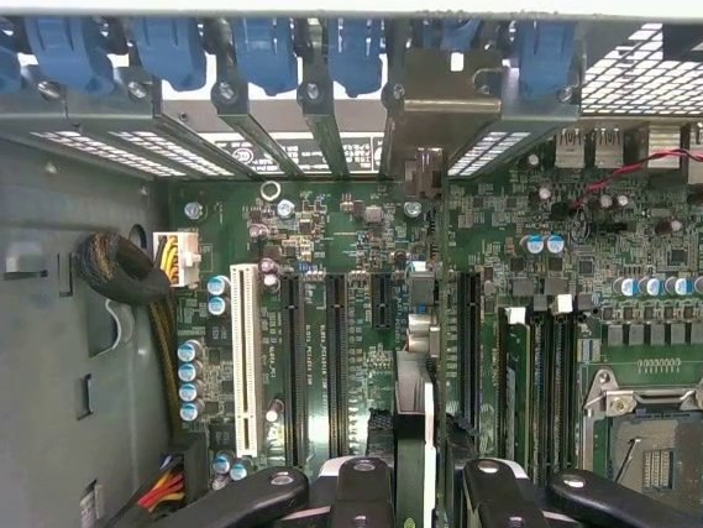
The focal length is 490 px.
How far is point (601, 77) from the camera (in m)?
0.149
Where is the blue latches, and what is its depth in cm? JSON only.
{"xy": [266, 50], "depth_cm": 10.0}
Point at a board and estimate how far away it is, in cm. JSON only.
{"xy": [593, 223], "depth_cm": 22.1}
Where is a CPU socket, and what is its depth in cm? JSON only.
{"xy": [649, 439], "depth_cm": 23.7}
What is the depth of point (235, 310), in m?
0.212
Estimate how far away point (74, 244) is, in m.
0.161
